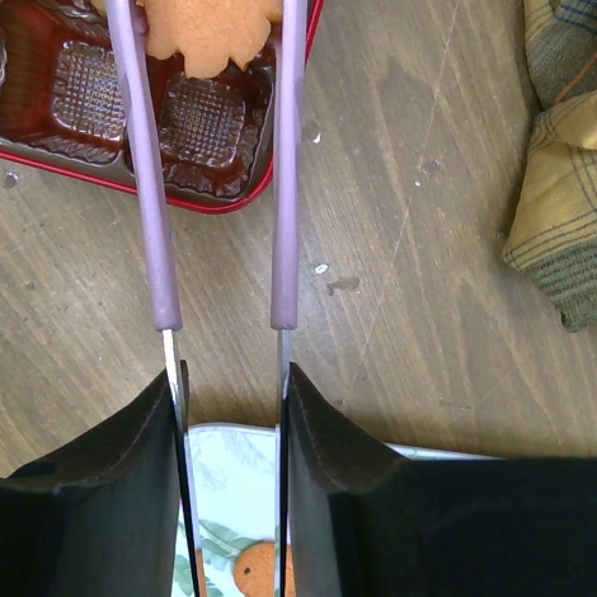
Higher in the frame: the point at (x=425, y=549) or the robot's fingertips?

The robot's fingertips are higher in the frame.

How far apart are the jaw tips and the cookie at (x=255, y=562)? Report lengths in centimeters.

About 17.5 cm from the cookie at (x=255, y=562).

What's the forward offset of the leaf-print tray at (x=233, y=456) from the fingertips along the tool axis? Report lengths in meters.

0.024 m forward.

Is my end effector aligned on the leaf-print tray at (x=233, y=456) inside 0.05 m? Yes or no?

no

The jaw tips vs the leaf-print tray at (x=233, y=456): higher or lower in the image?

The jaw tips are higher in the image.

